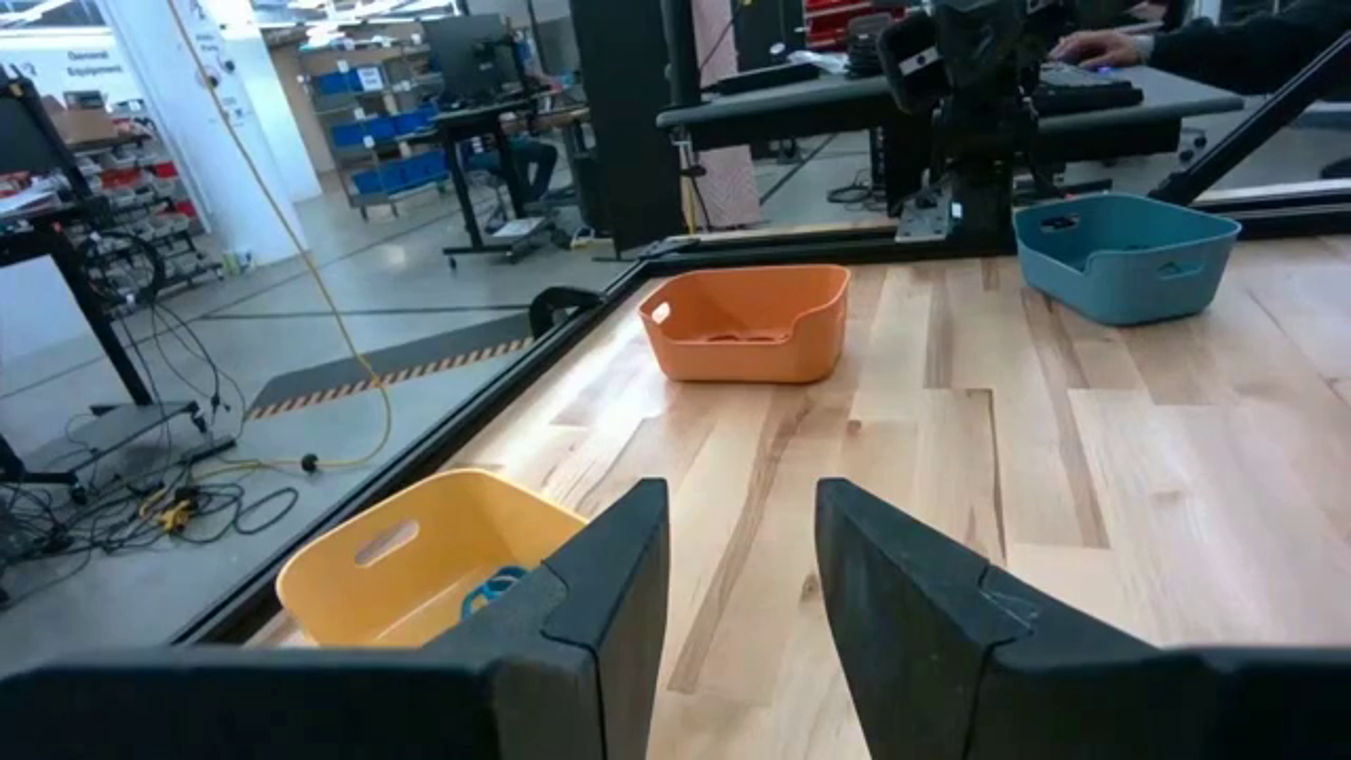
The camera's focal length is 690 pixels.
the yellow basket at column 376, row 583 width, estimated	6cm
the orange basket at column 744, row 326 to the blue basket at column 1136, row 256 straight line	29cm
farther item, the blue basket at column 1136, row 256 vs the yellow basket at column 376, row 583	the blue basket
